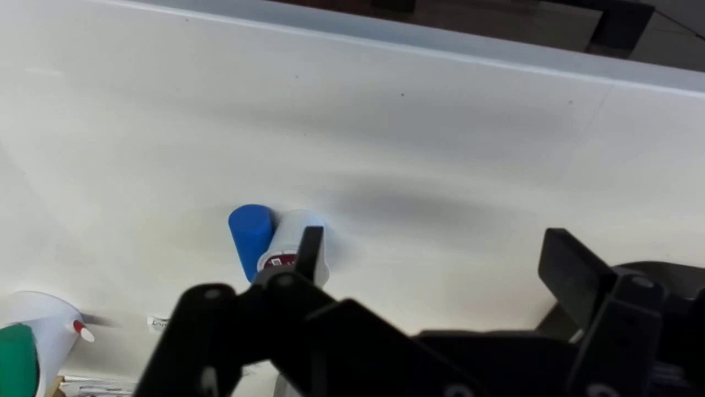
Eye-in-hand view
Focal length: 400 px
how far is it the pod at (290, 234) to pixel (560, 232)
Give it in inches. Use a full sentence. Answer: A string stretched from the pod at (290, 234) to pixel (560, 232) would measure 8 in.
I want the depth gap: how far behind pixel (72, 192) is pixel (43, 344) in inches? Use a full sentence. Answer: Pixel (43, 344) sits deeper in the scene than pixel (72, 192), by 3 in.
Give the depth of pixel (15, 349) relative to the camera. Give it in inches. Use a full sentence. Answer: Pixel (15, 349) appears at a camera distance of 14 in.
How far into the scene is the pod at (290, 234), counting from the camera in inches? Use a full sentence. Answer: The photo places the pod at (290, 234) at a depth of 12 in.
